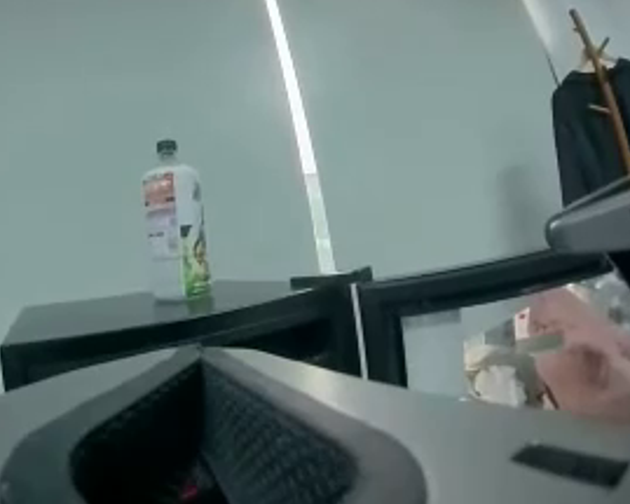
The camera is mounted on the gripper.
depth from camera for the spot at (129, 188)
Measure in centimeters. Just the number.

99.5

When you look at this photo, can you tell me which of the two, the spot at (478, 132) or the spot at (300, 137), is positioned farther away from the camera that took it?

spot at (478, 132)

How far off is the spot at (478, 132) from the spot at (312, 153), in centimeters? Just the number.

87.8

